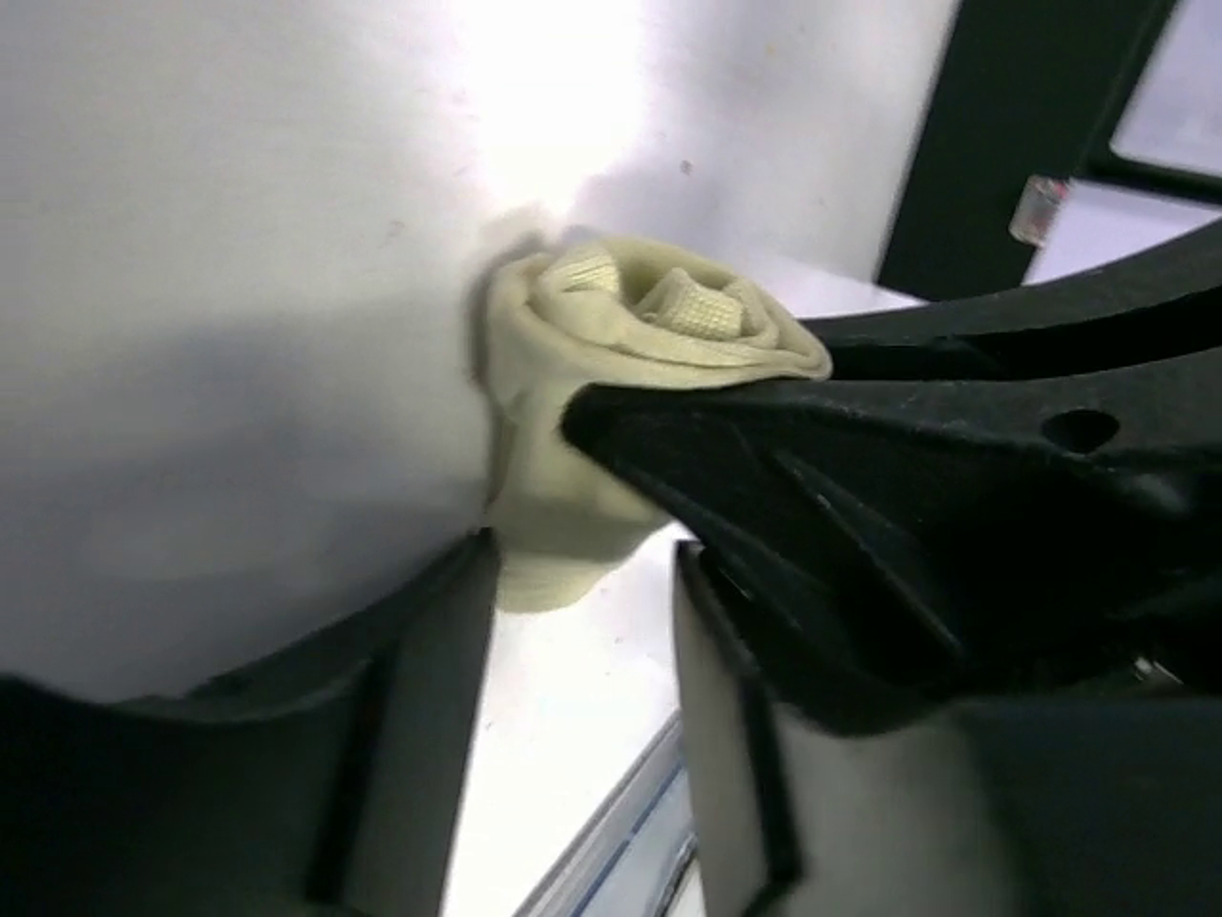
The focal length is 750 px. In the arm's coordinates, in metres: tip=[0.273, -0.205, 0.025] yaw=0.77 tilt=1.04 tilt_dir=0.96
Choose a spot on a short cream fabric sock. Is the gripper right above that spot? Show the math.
Short cream fabric sock: at (642, 314)
Going straight down, the gripper lands at: (572, 549)
Offset right in the picture ≈ 0.018 m
Offset up in the picture ≈ 0.045 m
Picture right, in the arm's axes = (cos(yaw), sin(yaw)) = (cos(0.77), sin(0.77)) = (0.718, 0.696)
Picture up, in the arm's axes = (-sin(yaw), cos(yaw)) = (-0.696, 0.718)
Move = offset right × picture right + offset up × picture up = 0.018 × (0.718, 0.696) + 0.045 × (-0.696, 0.718) = (-0.018, 0.045) m
New position = tip + move = (0.273, -0.205) + (-0.018, 0.045) = (0.255, -0.160) m
Length of the move = √((-0.018)² + 0.045²) = 0.048 m
Lined up (within 0.02 m)? 0.048 ≥ 0.02, so no
